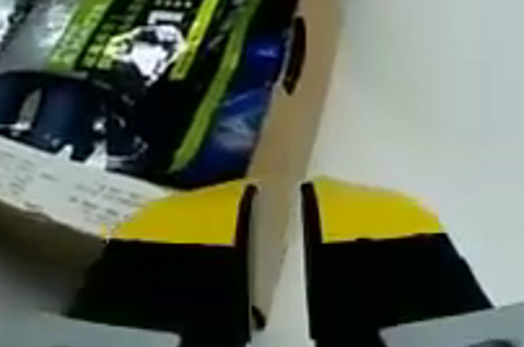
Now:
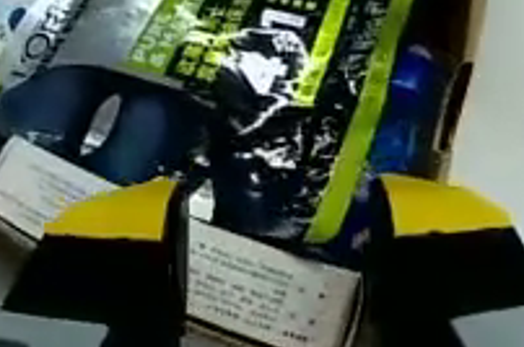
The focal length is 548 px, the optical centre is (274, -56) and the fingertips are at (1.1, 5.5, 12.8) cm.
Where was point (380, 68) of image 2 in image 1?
[235, 40]
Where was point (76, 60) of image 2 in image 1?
[9, 68]
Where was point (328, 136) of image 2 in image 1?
[197, 99]
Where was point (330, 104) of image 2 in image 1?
[200, 75]
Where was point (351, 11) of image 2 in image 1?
[220, 5]
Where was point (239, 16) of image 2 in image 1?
[132, 19]
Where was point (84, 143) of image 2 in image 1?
[16, 127]
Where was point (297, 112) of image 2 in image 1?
[173, 84]
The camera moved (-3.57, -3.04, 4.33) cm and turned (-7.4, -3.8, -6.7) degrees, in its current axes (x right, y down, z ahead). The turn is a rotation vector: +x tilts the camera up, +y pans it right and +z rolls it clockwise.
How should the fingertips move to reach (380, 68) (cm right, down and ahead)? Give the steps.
In image 1: (235, 40)
Lens distortion: small
Without the rotation = (235, 40) rotated by (7.4, 3.8, 6.7) degrees = (265, -35)
Shift in x = 265 − 380 = -115 px
Pixels from centre = 265 − 274 = -9 px
Depth = (focal length × move right − pixels from centre × move ahead) / shift = (548 × (-3.57) − (-9) × 4.33) / (-115) = (-1956.36 − (-38.97)) / (-115) = -1917.39 / (-115) = 16.7 cm
Right of the camera = (x − centre x) × depth / focal length = (380 − 274) × 16.7 / 548 = 3.2 cm
Down from the camera = (y − centre y) × depth / focal length = (68 − (-56)) × 16.7 / 548 = 3.8 cm
Offset = (right, down, depth) − fingertips = (3.2, 3.8, 16.7) − (1.1, 5.5, 12.8) = (2.1, -1.7, 3.9) cm
If I closed now, would that point be between the fingertips? no
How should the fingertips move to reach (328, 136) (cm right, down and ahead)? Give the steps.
In image 1: (197, 99)
Lens distortion: small
Without the rotation = (197, 99) rotated by (7.4, 3.8, 6.7) degrees = (222, 17)
Shift in y = 17 − 136 = -119 px
Pixels from centre = 17 − (-56) = 73 px
Depth = (focal length × move down − pixels from centre × move ahead) / shift = (548 × (-3.04) − 73 × 4.33) / (-119) = (-1665.92 − 316.09) / (-119) = -1982.01 / (-119) = 16.7 cm
Right of the camera ≈ 1.7 cm
Down from the camera ≈ 6.2 cm
Offset = (right, down, depth) − fingertips = (1.7, 6.2, 16.7) − (1.1, 5.5, 12.8) = (0.6, 0.7, 3.9) cm
If I closed now, would that point be between the fingertips? no
